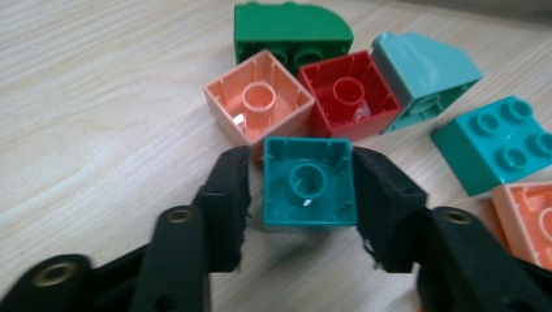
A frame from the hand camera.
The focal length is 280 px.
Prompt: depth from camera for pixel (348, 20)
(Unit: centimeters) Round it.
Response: about 16 cm

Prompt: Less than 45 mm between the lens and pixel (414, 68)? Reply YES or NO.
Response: NO

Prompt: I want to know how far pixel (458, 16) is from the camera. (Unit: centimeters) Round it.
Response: about 16 cm

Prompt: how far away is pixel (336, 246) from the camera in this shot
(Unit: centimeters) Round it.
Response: about 11 cm

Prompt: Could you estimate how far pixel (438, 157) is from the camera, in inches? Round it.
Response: about 5 in

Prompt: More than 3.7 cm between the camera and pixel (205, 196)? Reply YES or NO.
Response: YES

